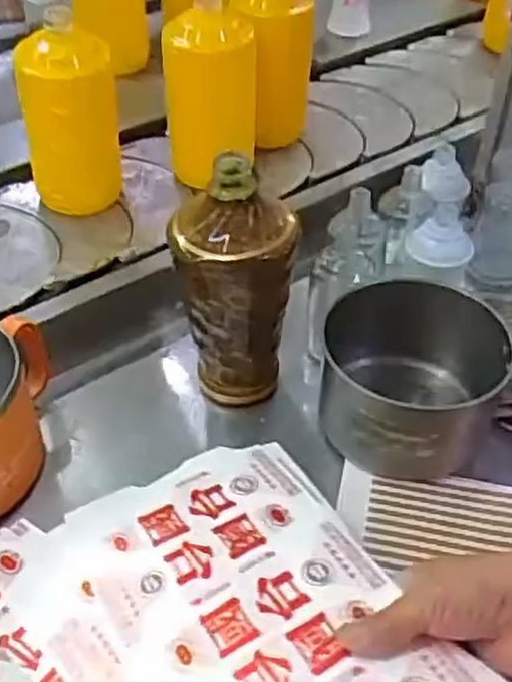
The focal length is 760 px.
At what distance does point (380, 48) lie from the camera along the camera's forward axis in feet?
3.429

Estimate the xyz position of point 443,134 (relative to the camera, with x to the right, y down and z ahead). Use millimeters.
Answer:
(211, -234, 860)

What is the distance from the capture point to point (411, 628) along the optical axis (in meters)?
0.421

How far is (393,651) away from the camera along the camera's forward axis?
1.386ft

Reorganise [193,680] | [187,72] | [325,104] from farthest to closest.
[325,104] > [187,72] > [193,680]

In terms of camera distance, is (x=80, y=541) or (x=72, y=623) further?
(x=80, y=541)

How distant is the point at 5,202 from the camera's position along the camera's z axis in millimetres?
773

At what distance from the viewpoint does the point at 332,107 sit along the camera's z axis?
942 millimetres

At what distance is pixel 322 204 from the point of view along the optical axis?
77.5 centimetres

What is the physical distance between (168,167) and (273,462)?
40.6 cm

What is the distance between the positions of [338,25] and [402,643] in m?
0.856

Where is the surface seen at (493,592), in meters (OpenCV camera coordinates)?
(0.125, 0.132, 0.403)

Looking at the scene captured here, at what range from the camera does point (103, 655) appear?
1.467 ft

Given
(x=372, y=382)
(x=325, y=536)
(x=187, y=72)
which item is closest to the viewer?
(x=325, y=536)

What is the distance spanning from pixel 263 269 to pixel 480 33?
782mm

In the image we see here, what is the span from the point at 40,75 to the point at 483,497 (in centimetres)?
50.3

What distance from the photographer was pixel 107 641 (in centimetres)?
45.3

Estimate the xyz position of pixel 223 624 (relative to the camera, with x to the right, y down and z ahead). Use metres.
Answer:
(-0.019, 0.166, 0.449)

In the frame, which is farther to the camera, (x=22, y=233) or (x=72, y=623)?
(x=22, y=233)

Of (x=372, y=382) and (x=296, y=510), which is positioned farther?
(x=372, y=382)

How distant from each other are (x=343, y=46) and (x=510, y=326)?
53.9 centimetres

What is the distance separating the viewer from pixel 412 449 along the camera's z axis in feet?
1.745

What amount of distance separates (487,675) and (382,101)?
0.725 m
